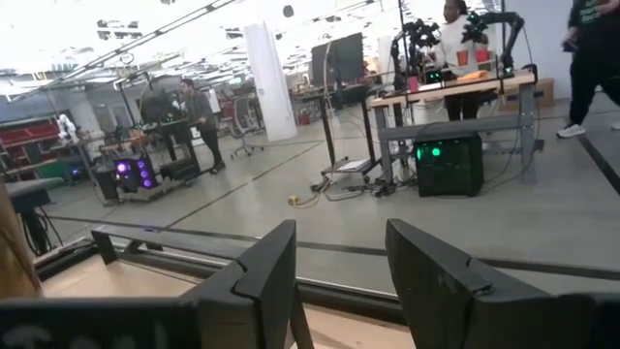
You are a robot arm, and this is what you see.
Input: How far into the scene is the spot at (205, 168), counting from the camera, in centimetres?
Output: Roughly 510.7 centimetres.
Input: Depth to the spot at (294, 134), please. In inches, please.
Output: 228.3 inches or so.
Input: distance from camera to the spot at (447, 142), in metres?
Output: Maybe 2.517 metres.
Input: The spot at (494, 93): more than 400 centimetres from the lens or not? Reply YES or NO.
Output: NO.
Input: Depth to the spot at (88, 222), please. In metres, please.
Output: It's 3.928 metres away.
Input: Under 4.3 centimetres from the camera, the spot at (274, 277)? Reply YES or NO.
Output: NO.
